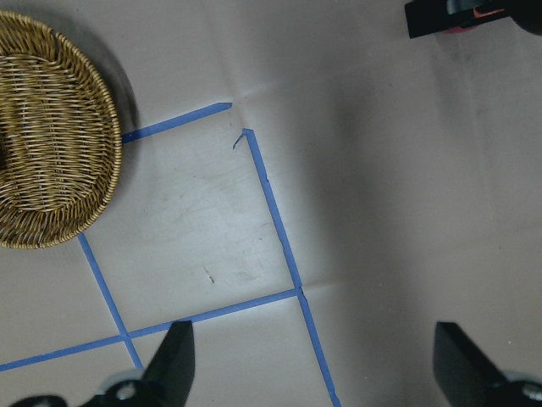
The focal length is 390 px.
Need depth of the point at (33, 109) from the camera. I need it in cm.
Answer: 44.2 cm.
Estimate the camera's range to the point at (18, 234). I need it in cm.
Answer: 45.9 cm.
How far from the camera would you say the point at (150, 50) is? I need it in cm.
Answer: 42.4 cm.
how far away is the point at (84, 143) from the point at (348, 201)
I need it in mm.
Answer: 311 mm.
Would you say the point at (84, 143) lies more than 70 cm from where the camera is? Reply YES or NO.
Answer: NO.
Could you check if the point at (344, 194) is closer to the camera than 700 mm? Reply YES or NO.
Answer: YES.
